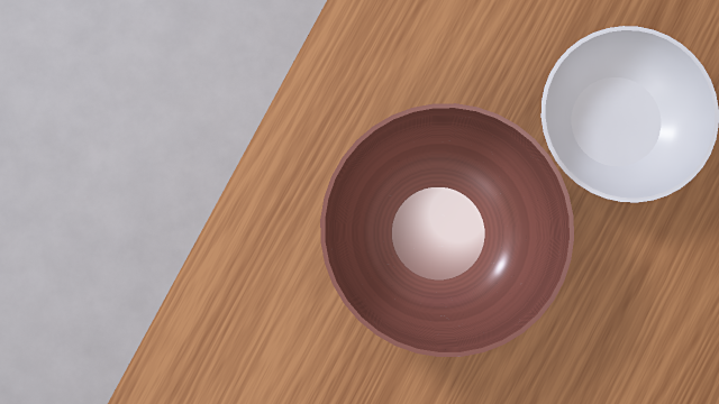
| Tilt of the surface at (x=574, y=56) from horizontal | 62° |
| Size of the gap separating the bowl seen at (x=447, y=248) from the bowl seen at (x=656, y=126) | 1.5cm |
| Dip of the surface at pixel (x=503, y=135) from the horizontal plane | 71° |
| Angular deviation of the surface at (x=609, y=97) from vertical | 90° |
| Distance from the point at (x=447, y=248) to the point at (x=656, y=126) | 17.7cm |
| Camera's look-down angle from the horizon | 85° |
